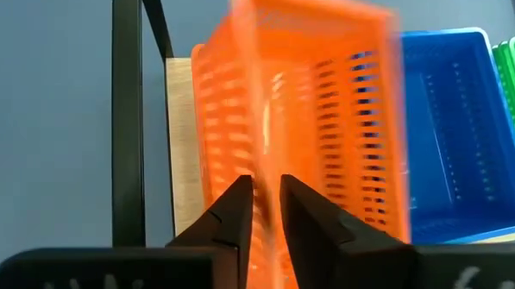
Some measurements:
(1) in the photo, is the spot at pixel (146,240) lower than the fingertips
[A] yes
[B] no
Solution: A
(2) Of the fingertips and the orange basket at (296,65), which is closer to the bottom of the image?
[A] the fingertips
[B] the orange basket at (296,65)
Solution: A
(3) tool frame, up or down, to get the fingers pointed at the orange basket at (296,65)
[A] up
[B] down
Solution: A
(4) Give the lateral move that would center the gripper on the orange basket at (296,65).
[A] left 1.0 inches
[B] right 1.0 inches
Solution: B
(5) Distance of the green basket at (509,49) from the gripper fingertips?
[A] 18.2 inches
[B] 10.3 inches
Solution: B
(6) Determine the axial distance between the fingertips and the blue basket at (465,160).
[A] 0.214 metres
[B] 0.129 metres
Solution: B
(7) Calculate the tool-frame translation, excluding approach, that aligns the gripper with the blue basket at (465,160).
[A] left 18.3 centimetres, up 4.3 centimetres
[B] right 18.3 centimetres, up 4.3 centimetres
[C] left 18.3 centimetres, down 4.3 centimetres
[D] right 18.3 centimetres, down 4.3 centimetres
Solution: D
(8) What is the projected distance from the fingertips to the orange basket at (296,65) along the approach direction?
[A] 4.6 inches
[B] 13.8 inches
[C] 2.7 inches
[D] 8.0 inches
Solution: A
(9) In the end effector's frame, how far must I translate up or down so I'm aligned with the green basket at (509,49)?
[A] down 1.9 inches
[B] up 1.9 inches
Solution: B
